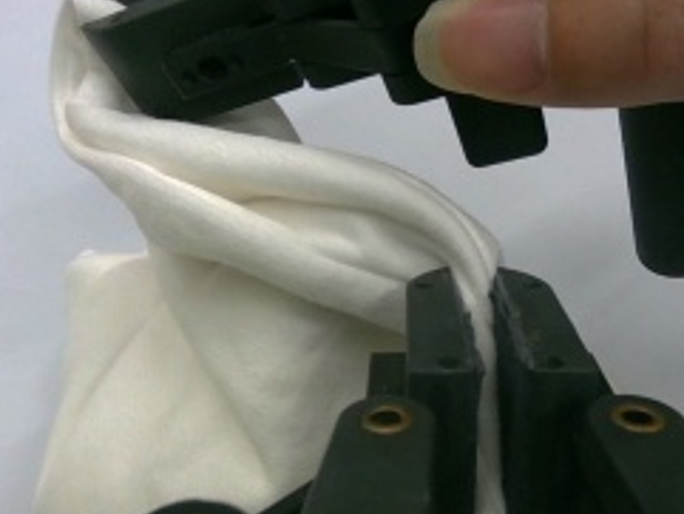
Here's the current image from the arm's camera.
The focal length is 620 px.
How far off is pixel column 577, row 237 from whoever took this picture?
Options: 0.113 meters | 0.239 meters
0.239 meters
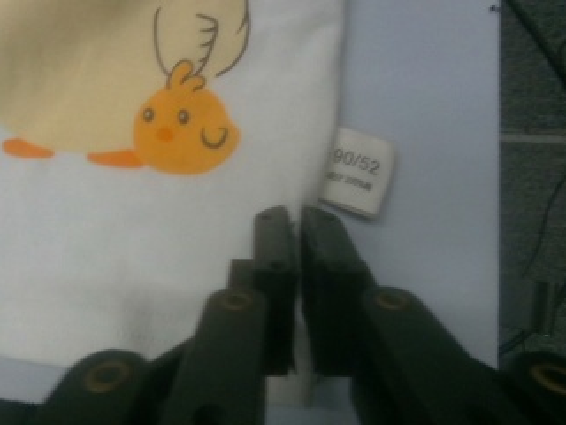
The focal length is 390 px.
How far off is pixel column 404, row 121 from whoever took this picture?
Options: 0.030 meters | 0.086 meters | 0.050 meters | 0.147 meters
0.147 meters
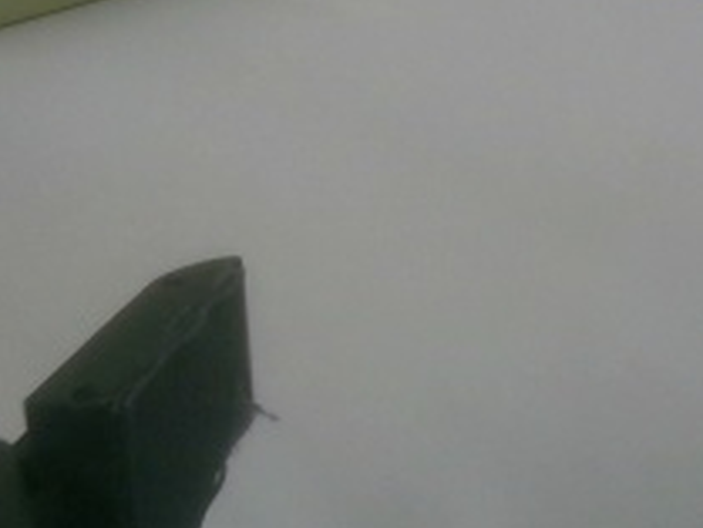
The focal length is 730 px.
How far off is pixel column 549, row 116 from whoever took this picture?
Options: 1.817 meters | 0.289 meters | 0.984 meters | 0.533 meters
0.289 meters
